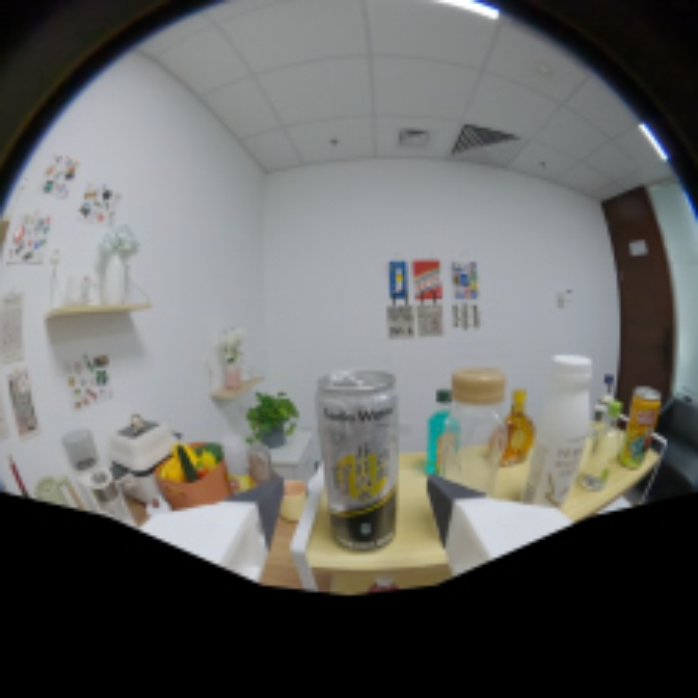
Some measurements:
Are the camera and the wooden lid at (x=478, y=384) more than 71 mm apart? (Y/N) -> Y.
distance camera the teal bottle at (x=444, y=434)
(Unit: millimeters) Answer in a sentence. -> It's 180 mm away.
How far off is the white appliance at (x=138, y=444) from whoever took this picture (millimeters)? Answer in a sentence. -> It's roughly 533 mm from the lens.
Which is closer: the tall white bottle at (x=565, y=422), the potted green plant at (x=272, y=419)? Answer in a sentence. -> The tall white bottle is closer.
For this image, determine the depth of pixel (x=531, y=300). (Unit: millimeters) Answer in a sentence. -> I'd say 1828 mm.
In this picture, how far from the camera is the yellow bottle at (x=518, y=431) (millimeters)? Tell me briefly. -> 269 mm, roughly.
Depth check: which is nearer the camera, pixel (x=447, y=472) or pixel (x=546, y=297)? Answer in a sentence. -> Pixel (x=447, y=472) is closer to the camera.
